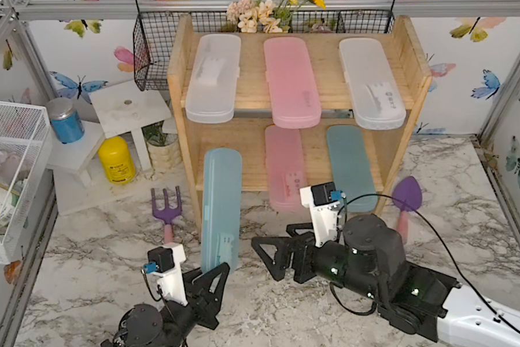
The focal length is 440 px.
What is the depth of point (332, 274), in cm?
63.0
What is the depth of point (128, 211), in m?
1.083
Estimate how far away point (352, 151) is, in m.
0.911
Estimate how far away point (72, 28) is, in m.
1.012
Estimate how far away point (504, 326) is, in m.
0.492
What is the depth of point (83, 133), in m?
1.023
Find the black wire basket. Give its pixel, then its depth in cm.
(154, 19), 95.4 cm
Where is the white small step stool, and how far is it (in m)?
(110, 156), 1.038 m
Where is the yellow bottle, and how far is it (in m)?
(120, 167), 1.060 m
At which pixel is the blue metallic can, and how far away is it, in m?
(66, 123), 0.974 m
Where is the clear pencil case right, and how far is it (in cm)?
(375, 97), 67.1 cm
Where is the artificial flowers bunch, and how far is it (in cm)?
(255, 14), 82.9 cm
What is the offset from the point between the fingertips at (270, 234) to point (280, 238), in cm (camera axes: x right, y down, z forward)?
1.1, -0.6, -9.6
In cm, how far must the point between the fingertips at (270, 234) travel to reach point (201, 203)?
12.6
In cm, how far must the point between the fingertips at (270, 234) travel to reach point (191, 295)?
16.2
